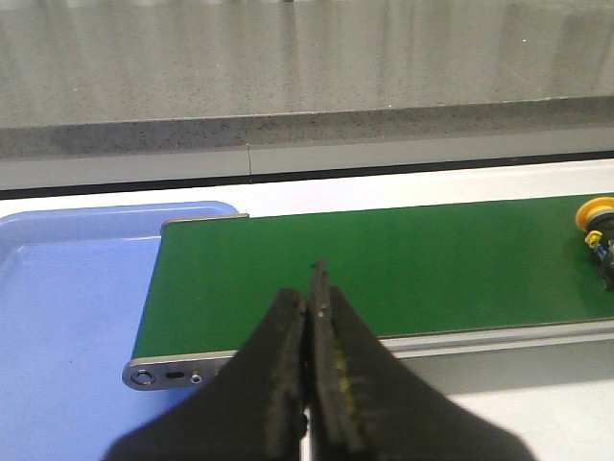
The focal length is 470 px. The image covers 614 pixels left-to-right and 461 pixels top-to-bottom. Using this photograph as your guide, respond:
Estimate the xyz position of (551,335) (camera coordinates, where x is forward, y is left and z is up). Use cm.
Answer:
(33.3, -17.1, -8.9)

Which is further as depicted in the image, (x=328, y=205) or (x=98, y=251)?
(x=328, y=205)

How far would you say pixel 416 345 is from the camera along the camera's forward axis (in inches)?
12.71

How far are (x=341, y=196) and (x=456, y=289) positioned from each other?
0.252 m

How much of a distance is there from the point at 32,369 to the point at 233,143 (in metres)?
0.315

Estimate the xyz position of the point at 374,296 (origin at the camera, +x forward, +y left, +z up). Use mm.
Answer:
(351, -50, -65)

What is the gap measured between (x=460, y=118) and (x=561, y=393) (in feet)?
1.110

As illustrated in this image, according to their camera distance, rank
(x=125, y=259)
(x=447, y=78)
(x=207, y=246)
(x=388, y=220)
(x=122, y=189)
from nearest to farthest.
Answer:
(x=207, y=246) < (x=388, y=220) < (x=125, y=259) < (x=122, y=189) < (x=447, y=78)

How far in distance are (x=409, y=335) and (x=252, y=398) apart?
10.62 inches

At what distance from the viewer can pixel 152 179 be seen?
60.1cm

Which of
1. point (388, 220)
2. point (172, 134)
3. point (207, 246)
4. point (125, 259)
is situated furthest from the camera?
point (172, 134)

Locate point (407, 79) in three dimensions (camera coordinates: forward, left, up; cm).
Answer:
(65.2, -13.7, 17.9)

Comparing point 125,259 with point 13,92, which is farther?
point 13,92

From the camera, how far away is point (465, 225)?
42.0 cm

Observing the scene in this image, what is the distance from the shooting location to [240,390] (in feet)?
0.235

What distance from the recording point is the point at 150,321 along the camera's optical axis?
1.093 ft

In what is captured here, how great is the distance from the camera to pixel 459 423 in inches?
2.50

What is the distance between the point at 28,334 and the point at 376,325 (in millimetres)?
298

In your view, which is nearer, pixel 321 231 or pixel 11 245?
pixel 321 231

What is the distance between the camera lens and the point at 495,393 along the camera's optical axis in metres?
0.365

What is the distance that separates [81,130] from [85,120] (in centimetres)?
1.2

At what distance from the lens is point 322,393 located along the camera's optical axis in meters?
0.078

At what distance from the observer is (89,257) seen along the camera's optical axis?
1.604ft
